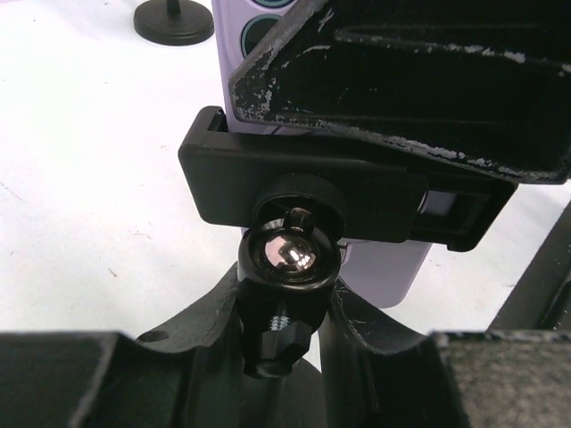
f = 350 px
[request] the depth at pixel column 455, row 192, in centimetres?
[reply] 10.1 centimetres.
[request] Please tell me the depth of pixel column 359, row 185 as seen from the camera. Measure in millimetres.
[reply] 105 millimetres.
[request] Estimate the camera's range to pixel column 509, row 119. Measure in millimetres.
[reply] 77 millimetres.
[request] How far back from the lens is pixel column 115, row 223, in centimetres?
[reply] 30.6 centimetres.
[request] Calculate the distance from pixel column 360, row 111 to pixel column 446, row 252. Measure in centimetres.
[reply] 28.9 centimetres.
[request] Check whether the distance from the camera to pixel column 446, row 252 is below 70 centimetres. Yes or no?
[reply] Yes.
